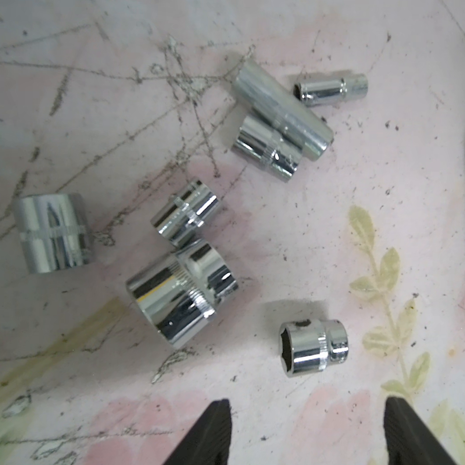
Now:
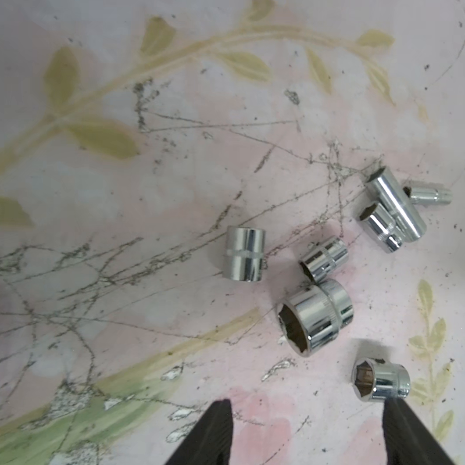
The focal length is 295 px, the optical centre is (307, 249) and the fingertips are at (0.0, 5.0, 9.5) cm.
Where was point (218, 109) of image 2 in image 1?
out of view
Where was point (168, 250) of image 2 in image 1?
out of view
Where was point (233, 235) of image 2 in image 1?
[22, 211]
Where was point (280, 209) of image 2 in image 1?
[110, 158]
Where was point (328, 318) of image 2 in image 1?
[187, 297]
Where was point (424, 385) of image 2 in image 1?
[383, 333]
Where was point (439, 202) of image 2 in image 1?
[354, 96]
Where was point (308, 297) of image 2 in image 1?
[155, 275]
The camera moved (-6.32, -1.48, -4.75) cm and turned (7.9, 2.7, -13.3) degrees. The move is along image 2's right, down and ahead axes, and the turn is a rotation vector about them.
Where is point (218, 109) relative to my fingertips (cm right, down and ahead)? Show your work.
Match in image 1: out of view, so can't triangulate
Estimated depth ≈ 15.5 cm
Right of the camera ≈ -4.7 cm
Down from the camera ≈ -6.9 cm
Offset = (right, down, depth) - fingertips = (-4.7, -6.9, 15.5) - (0.0, 5.0, 9.5) = (-4.7, -11.9, 6.0) cm
Is that point where the fingertips would close? no
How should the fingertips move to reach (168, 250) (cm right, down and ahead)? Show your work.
Match in image 1: out of view, so can't triangulate
Estimated depth ≈ 14.8 cm
Right of the camera = (x - centre x) · depth / focal length = (168 - 307) · 14.8 / 295 = -7.0 cm
Down from the camera = (y - centre y) · depth / focal length = (250 - 249) · 14.8 / 295 = 0.1 cm
Offset = (right, down, depth) - fingertips = (-7.0, 0.1, 14.8) - (0.0, 5.0, 9.5) = (-7.0, -4.9, 5.3) cm
Is that point where the fingertips would close? no
